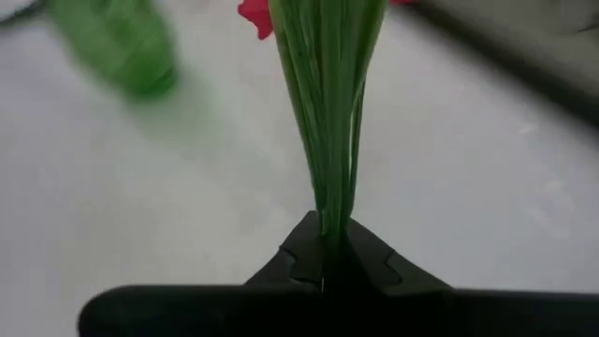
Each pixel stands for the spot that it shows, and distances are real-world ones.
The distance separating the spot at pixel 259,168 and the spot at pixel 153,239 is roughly 85 mm.
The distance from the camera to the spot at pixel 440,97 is 240 mm.
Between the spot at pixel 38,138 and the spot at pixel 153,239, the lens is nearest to the spot at pixel 153,239.
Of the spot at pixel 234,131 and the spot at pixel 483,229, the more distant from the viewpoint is the spot at pixel 234,131.
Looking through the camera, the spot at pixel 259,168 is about 219 mm away.
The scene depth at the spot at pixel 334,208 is 92 mm.
